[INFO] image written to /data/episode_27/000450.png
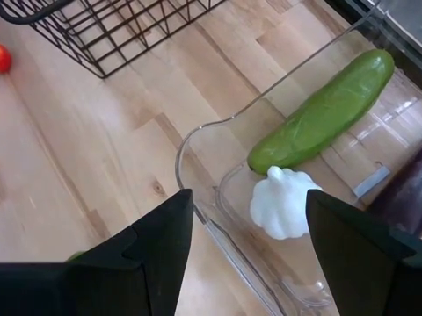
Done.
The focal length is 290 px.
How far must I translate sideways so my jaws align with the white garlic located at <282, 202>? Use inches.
1.1 inches right

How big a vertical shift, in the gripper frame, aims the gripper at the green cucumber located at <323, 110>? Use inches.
0.3 inches up

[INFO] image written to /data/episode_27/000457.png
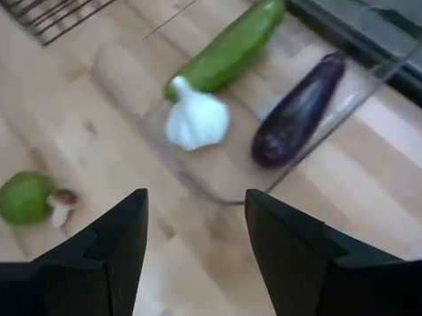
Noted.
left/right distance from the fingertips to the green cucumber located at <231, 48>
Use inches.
1.7 inches right

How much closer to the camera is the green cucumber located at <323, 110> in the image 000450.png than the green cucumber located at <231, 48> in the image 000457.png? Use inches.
1.7 inches

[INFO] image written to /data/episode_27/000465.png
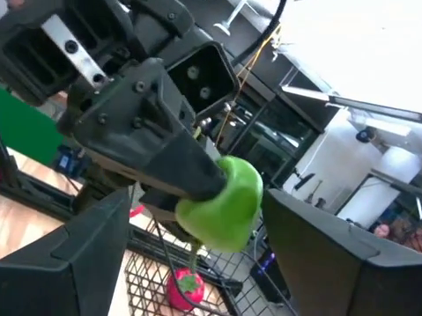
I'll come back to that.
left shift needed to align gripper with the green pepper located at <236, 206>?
no

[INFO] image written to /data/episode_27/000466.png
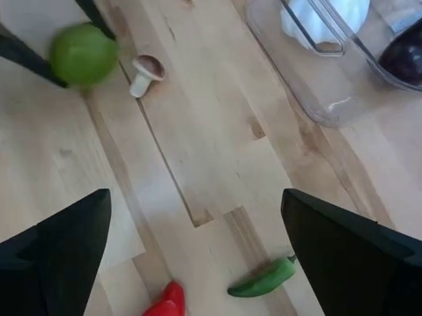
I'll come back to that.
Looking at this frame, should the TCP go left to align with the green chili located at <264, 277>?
no

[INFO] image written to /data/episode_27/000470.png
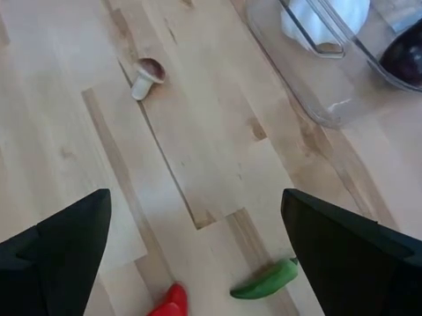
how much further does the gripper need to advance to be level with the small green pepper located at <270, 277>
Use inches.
2.8 inches

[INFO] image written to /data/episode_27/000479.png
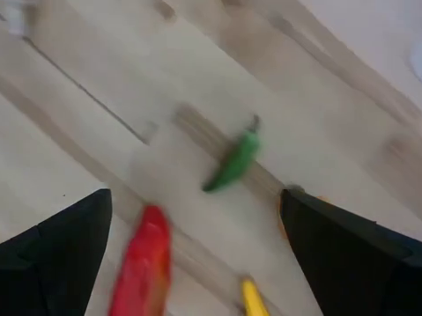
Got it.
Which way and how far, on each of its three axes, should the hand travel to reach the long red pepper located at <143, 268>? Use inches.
1.3 inches left, 3.2 inches down, 2.2 inches forward

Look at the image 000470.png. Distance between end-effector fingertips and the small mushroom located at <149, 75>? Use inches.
6.1 inches

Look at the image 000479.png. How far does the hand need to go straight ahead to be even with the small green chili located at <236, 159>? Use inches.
3.5 inches

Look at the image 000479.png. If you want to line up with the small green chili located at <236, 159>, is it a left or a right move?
right

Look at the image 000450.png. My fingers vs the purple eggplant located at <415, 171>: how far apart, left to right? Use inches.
5.6 inches right

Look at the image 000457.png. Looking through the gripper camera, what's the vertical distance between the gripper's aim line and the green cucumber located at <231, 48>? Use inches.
2.3 inches up

